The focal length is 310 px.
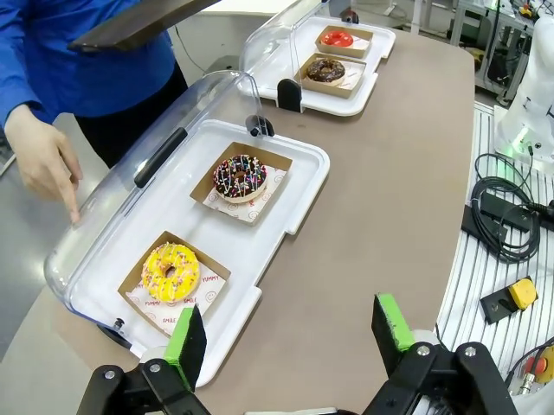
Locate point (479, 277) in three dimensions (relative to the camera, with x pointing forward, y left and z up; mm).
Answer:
(566, -435, -142)

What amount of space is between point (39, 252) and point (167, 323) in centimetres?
185.1

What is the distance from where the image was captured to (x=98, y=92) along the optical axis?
0.604 metres

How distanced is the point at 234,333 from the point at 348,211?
0.269m

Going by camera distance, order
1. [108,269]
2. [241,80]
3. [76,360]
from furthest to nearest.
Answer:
[76,360] > [108,269] > [241,80]

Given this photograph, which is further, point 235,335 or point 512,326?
point 512,326

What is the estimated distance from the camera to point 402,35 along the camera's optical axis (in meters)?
0.829

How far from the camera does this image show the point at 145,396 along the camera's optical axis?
0.280 feet

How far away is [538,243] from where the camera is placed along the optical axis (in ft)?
1.849

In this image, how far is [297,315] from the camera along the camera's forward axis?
435 mm

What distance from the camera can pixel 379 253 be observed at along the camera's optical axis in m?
0.472

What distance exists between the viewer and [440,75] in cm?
70.2

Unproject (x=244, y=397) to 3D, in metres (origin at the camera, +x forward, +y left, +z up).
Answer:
(0.378, 0.044, -0.255)

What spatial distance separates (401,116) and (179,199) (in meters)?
0.493

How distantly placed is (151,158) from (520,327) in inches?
29.39

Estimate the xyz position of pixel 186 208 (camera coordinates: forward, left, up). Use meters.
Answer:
(0.549, 0.162, 0.006)

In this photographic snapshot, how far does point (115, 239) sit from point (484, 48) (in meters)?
2.720

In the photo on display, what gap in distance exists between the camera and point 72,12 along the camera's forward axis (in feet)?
1.351

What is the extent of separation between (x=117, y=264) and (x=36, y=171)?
0.231 meters

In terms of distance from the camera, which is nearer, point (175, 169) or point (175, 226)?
point (175, 226)

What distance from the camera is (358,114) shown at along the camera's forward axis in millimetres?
640

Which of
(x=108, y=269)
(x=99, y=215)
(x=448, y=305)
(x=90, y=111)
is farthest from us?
(x=90, y=111)

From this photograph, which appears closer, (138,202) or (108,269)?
(108,269)
